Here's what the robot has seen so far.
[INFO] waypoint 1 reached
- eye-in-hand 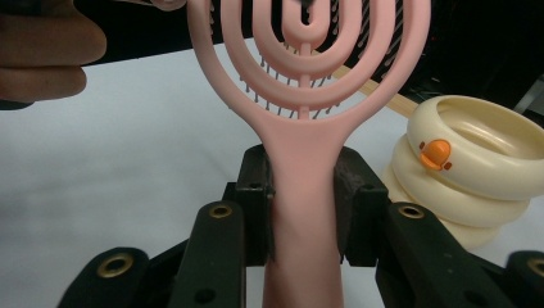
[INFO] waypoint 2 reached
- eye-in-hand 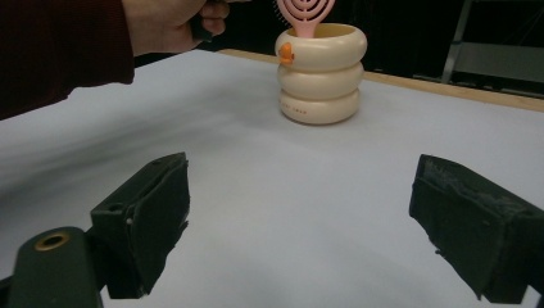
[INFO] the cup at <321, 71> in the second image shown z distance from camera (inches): 11.6
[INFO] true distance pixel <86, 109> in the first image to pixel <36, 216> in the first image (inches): 5.9
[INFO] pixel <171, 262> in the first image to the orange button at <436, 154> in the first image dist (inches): 7.3
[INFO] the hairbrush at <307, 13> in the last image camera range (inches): 11.6
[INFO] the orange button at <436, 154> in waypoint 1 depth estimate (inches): 7.4
